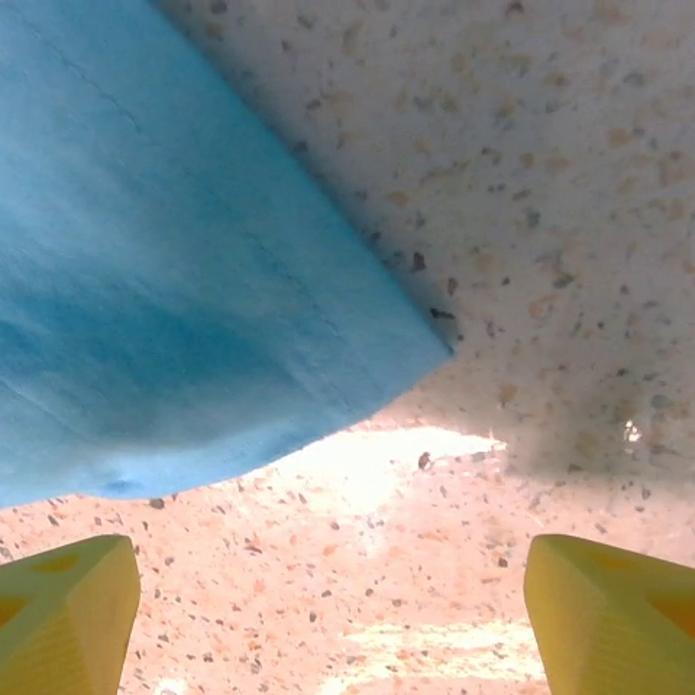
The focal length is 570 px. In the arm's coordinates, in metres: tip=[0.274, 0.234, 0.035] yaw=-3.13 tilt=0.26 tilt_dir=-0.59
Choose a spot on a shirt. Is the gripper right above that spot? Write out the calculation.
Shirt: at (103, 275)
Where the gripper would land: (356, 484)
Offset right in the image ≈ -0.047 m
Offset up in the image ≈ 0.043 m
Image right, in the arm's axes = (cos(yaw), sin(yaw)) = (cos(-3.13), sin(-3.13)) = (-1.000, -0.012)
Image up, in the arm's axes = (-sin(yaw), cos(yaw)) = (0.012, -1.000)
Move = offset right · image right + offset up · image up = -0.047 · (-1.000, -0.012) + 0.043 · (0.012, -1.000) = (0.048, -0.042) m
Target = tip + move = (0.274, 0.234) + (0.048, -0.042) = (0.322, 0.192) m
Distance to move = √(0.048² + (-0.042)²) = 0.064 m
Lined up (within 0.02 m)? 0.064 ≥ 0.02, so no
